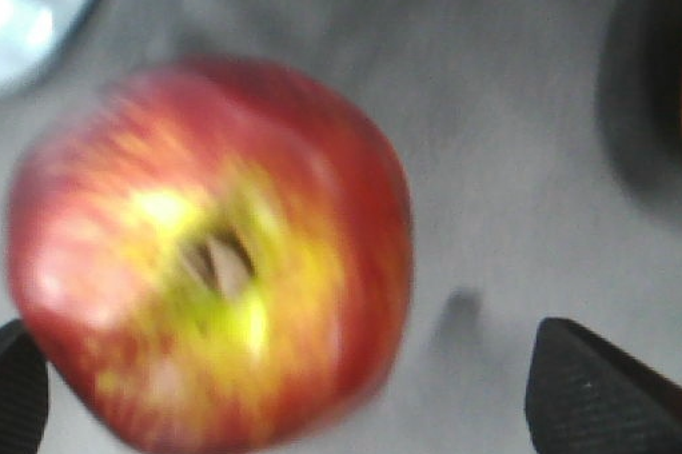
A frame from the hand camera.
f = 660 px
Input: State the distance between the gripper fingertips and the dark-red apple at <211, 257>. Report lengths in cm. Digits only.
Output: 3
